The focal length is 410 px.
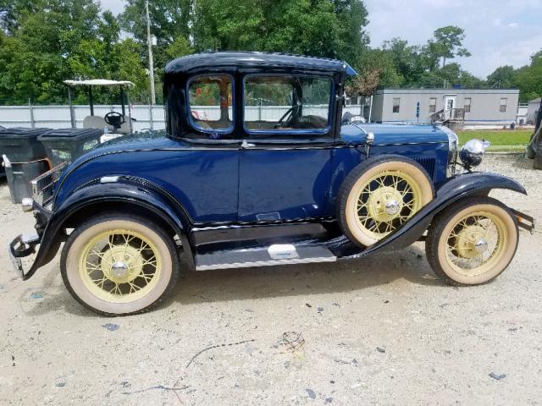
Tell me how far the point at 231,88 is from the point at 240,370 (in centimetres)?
217

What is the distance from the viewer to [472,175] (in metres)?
3.65

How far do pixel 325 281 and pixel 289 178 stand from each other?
3.76 ft

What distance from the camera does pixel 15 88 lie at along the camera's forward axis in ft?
88.7

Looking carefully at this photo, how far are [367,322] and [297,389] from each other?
38.7 inches

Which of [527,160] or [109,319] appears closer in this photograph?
[109,319]

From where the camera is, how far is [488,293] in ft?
12.1

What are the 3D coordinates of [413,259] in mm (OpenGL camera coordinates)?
(1597, -630, -4535)

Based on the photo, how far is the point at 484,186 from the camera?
3529 mm

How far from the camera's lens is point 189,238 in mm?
3541

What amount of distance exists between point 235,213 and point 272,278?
0.86 m

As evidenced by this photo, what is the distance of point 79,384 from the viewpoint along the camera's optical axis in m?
2.56

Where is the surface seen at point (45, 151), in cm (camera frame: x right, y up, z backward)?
(-430, 98, -773)

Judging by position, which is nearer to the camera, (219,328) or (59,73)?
(219,328)

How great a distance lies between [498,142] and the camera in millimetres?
17328

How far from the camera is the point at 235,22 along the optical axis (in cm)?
2461

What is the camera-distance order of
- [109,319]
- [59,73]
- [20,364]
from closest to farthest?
[20,364] → [109,319] → [59,73]

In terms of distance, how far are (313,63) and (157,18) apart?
136 ft

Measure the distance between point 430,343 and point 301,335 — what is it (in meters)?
0.94

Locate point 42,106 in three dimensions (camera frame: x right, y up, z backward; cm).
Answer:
(-981, 413, -1742)

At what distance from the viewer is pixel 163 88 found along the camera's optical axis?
3482mm

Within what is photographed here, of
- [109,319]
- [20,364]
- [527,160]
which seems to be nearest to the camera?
[20,364]

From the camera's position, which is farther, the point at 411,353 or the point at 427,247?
the point at 427,247
